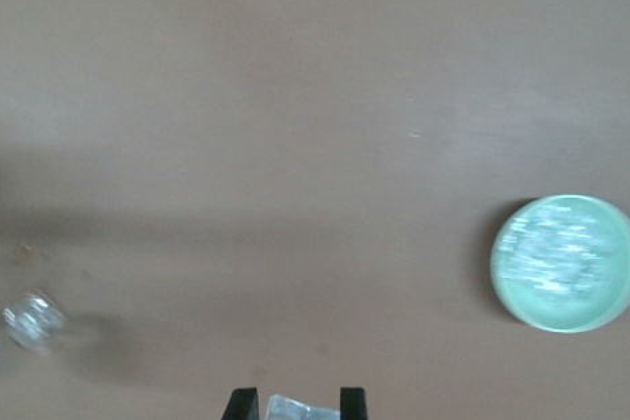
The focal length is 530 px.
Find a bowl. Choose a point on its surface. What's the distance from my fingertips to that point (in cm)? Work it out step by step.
Where the fingertips would meet: at (297, 416), depth ~ 16.4 cm
Bowl: at (569, 262), depth ~ 52.5 cm
Forward = object depth - fingertip depth = 52.5 - 16.4 = 36.1 cm
Right of the fingertips ~ 25.0 cm
Down from the fingertips ~ -2.3 cm
Distance = sqrt(forward**2 + right**2 + down**2) = sqrt(36.1**2 + 25.0**2 + (-2.3)**2) = 44.0 cm
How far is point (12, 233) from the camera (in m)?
0.597
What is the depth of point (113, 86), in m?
0.570
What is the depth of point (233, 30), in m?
0.554
